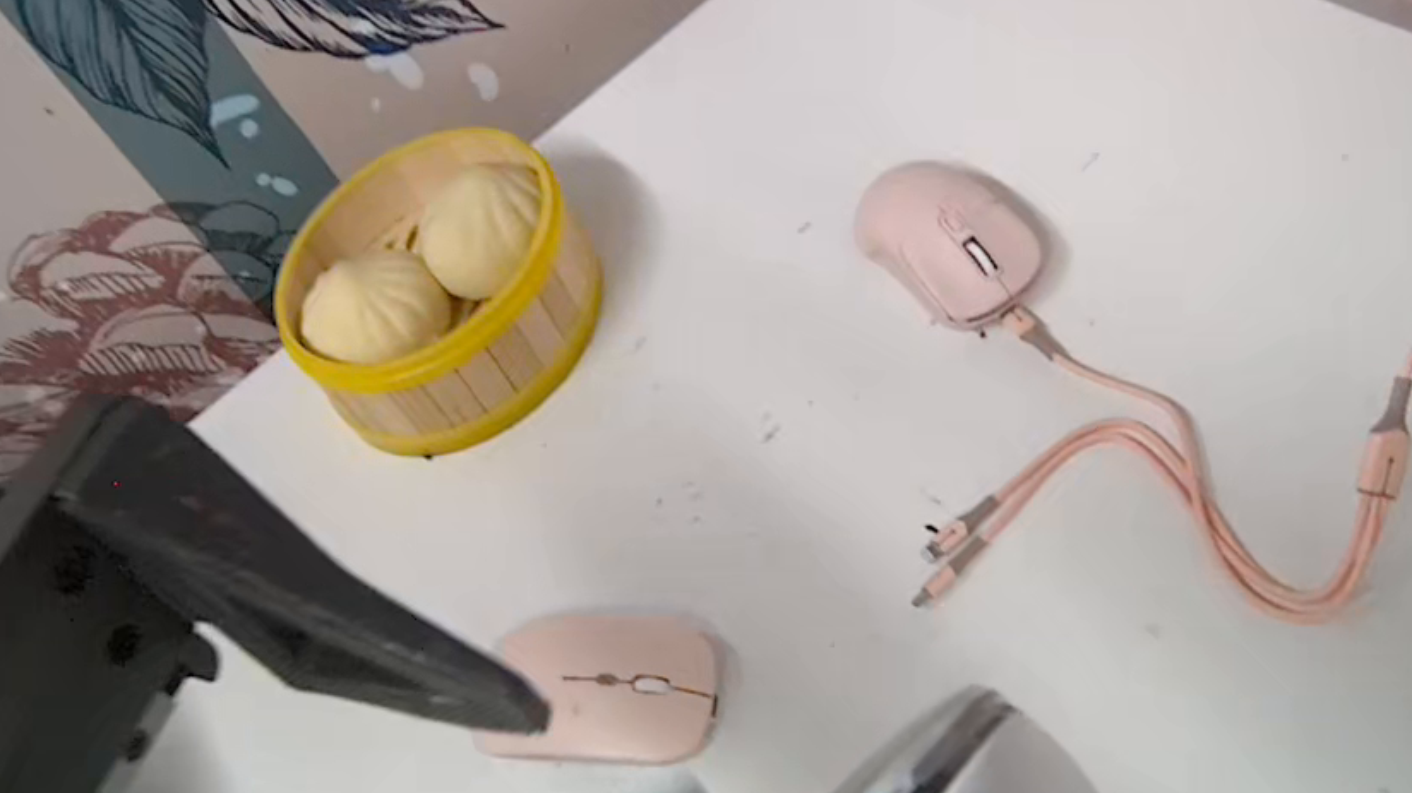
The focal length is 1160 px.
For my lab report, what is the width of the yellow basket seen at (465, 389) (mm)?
It's about 150 mm across.

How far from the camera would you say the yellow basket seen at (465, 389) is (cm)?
57.1 cm from the camera.

